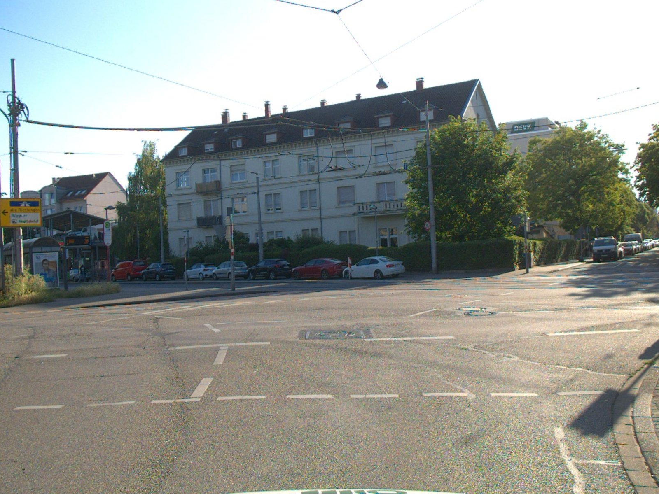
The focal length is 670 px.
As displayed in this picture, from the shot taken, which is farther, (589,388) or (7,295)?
(7,295)

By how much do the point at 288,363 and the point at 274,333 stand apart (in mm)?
3118

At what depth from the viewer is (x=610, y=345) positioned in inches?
385

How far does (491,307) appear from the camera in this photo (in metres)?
15.3

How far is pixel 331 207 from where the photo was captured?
2710 inches

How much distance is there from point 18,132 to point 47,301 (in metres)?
7.39

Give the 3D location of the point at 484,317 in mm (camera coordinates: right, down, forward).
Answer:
(3172, 1382, 13712)

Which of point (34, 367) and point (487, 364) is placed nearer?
point (487, 364)

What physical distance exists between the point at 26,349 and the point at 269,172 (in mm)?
61388

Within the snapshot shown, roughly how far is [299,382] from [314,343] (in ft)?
10.1

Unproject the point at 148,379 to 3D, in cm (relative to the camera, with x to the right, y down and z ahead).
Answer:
(-223, 156, 816)

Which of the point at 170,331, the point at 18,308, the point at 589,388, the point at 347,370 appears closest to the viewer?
the point at 589,388

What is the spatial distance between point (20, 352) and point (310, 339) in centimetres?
495

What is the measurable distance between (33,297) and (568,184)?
62240 millimetres

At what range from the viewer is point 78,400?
7174mm

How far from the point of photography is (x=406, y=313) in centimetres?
1483

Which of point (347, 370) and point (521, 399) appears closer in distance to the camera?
point (521, 399)

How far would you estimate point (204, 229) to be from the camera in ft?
251

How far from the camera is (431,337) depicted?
11.0 m

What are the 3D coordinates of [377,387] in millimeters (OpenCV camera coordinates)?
(521, 1474, 7321)

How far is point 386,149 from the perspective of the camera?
66.1 meters

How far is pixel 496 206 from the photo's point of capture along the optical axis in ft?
151

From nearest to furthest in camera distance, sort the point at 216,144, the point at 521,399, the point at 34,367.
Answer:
the point at 521,399 < the point at 34,367 < the point at 216,144
